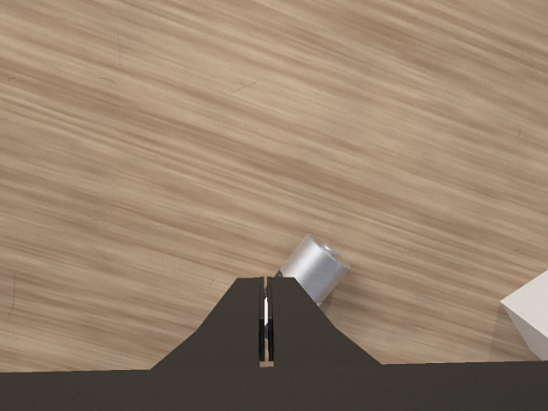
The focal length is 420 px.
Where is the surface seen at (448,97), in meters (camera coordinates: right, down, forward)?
(0.084, -0.052, 0.200)

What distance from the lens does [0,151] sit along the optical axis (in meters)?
0.192

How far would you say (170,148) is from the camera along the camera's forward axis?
0.197m

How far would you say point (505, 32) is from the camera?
0.195 m

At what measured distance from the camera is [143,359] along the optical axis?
8.71 inches

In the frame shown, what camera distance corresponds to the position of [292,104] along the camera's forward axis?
0.196 metres

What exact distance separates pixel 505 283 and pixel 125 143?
0.689ft

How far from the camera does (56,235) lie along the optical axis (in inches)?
7.99

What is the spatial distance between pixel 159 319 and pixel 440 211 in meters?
0.156

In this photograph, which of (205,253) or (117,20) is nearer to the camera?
(117,20)

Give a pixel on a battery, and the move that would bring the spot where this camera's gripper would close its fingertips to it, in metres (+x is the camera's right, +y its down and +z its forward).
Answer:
[312, 270], offset (0.020, 0.002, 0.061)

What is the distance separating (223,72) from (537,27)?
0.148 meters

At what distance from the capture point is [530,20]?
0.195 m

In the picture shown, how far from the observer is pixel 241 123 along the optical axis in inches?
7.74

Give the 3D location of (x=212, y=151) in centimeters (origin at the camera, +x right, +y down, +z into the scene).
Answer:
(-2.9, -2.6, 19.9)

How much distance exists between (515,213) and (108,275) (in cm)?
21.1

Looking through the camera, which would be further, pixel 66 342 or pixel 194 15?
pixel 66 342
